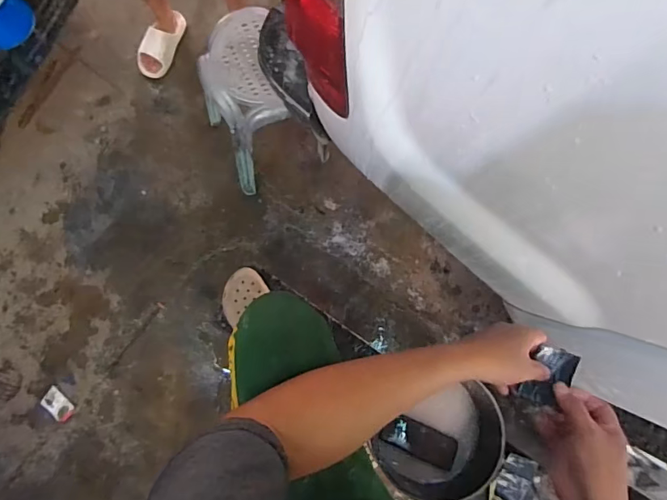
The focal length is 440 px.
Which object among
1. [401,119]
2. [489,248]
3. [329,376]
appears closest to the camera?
[329,376]

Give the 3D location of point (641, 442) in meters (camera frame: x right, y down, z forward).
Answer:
(0.550, 0.346, 0.844)

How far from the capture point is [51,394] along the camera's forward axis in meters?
1.36

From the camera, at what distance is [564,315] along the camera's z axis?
68.4cm

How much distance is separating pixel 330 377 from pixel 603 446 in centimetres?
30.6

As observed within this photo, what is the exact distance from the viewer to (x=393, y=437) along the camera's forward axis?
2.743 feet

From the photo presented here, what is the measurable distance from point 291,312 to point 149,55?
1.46 metres

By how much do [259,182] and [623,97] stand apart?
128.8cm

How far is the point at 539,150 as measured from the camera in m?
0.45

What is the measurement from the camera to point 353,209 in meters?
1.54

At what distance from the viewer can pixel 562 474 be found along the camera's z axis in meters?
0.51

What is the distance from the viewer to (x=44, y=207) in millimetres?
1467

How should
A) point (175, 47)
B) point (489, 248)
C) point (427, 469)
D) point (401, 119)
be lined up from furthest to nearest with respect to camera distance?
point (175, 47)
point (427, 469)
point (489, 248)
point (401, 119)

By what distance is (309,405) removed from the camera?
1.400ft

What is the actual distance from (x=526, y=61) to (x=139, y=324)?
1364 millimetres

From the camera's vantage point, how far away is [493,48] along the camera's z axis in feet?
1.29

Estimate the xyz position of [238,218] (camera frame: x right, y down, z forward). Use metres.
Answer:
(-0.332, -0.109, 1.509)

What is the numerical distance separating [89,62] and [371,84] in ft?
5.03

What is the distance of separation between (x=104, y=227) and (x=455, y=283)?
120.8 centimetres

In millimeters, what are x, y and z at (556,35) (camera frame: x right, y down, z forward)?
(165, -160, 345)

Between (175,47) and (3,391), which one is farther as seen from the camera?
(175,47)

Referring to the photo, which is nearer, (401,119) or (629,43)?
(629,43)

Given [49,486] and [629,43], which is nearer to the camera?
[629,43]
